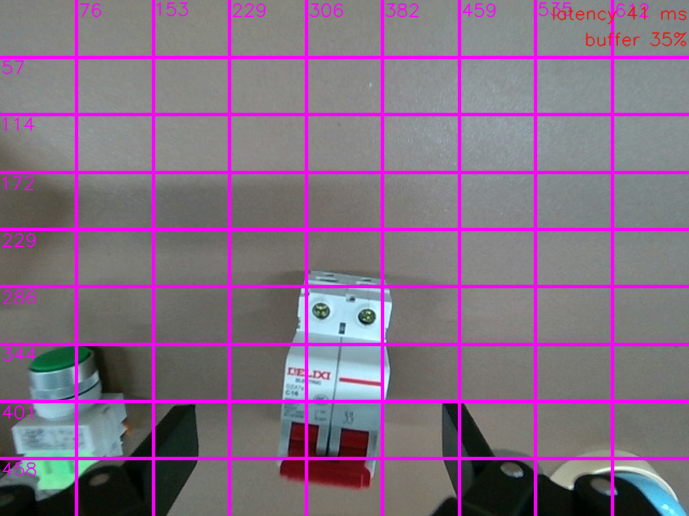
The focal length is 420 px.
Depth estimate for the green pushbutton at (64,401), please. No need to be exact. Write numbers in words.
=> one hundred ninety-four millimetres
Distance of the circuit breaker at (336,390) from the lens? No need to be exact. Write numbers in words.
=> one hundred forty-five millimetres
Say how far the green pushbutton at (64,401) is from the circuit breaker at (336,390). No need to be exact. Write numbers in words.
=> one hundred forty millimetres
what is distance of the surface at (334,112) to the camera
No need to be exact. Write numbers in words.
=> one hundred eighty-seven millimetres
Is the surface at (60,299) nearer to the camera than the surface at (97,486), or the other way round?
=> the surface at (97,486)
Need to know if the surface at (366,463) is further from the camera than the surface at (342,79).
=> no
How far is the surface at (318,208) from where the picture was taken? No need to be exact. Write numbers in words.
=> one hundred ninety-six millimetres
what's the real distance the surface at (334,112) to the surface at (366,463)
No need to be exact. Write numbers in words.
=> one hundred forty-five millimetres
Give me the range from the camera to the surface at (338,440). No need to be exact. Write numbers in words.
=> one hundred forty-seven millimetres
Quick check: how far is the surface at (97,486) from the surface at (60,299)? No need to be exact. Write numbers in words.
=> one hundred forty-four millimetres
